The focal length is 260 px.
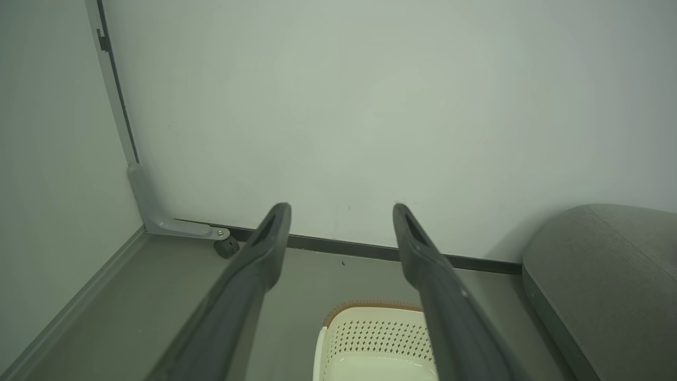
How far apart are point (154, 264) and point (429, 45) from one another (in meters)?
0.813

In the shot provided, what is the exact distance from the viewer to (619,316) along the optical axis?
451 millimetres

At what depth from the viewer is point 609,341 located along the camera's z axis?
459 mm

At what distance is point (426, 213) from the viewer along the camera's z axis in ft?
2.262

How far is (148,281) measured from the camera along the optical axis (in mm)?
603

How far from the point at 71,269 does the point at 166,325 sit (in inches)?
8.29

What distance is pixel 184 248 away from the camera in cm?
69.7

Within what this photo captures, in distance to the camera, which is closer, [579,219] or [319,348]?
[319,348]

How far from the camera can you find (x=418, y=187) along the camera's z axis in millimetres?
645

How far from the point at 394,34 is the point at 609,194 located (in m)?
0.681

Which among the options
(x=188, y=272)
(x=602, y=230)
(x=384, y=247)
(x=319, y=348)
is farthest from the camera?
(x=384, y=247)

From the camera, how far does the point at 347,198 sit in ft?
2.199

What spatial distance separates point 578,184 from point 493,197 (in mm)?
208

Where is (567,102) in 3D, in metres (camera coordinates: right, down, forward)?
(0.477, -0.209, 0.519)

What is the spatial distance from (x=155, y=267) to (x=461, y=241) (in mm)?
837

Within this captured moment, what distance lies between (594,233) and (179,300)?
946mm

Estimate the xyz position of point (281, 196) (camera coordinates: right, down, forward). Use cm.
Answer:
(-15.6, -1.4, 66.8)

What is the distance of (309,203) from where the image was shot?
0.680m

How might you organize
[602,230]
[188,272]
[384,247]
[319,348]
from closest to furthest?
[319,348] → [602,230] → [188,272] → [384,247]

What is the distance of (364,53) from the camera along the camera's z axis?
19.06 inches

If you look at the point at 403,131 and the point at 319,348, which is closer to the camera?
the point at 319,348

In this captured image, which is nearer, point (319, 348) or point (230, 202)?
point (319, 348)

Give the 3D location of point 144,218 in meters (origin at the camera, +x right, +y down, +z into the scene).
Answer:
(-0.503, 0.042, 0.631)
